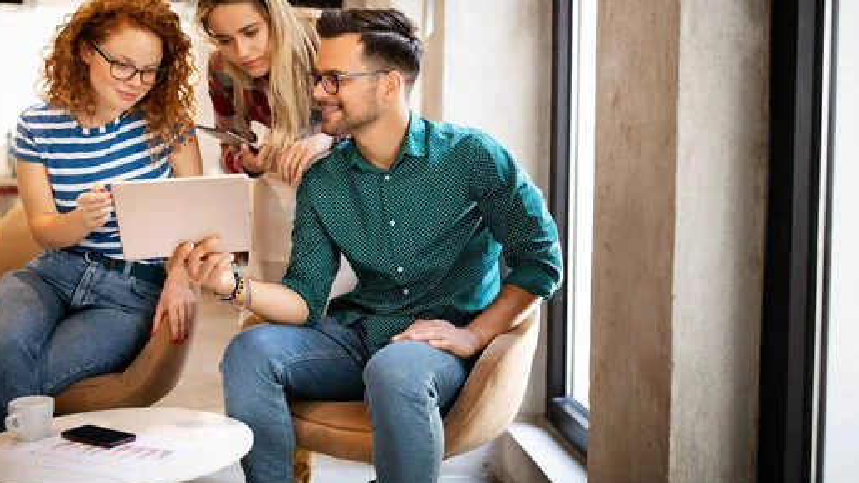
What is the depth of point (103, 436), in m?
1.737
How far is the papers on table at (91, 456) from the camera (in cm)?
164.3
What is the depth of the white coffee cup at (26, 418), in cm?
174.0
